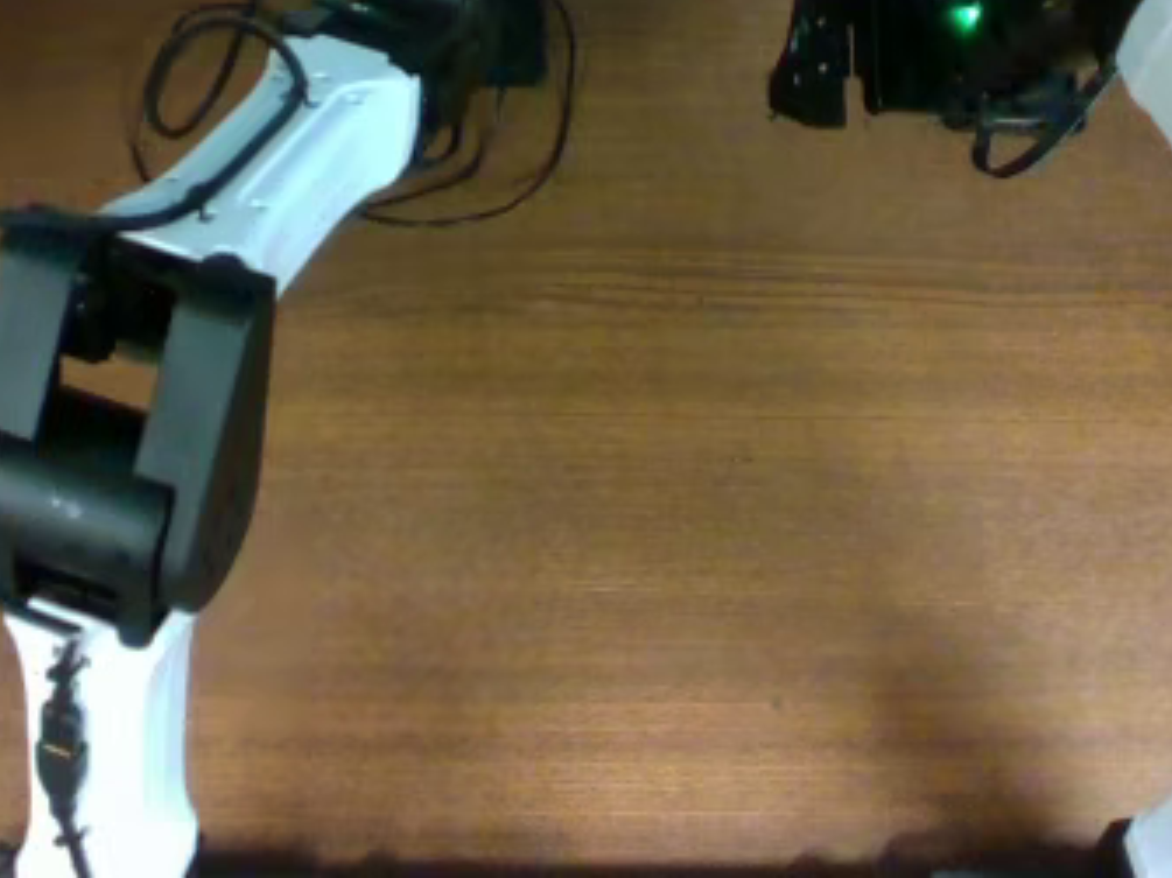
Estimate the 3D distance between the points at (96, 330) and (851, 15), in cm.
35.8
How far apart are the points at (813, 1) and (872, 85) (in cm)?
4.8
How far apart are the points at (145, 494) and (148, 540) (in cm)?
1.5
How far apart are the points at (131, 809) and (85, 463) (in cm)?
17.7
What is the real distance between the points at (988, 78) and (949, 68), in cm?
1.9
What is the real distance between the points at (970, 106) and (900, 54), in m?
0.040
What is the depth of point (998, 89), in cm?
68.2
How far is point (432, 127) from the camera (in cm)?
72.5
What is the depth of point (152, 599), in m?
0.537
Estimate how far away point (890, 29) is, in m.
0.696
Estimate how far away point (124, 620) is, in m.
0.548
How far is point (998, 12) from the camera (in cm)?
65.1
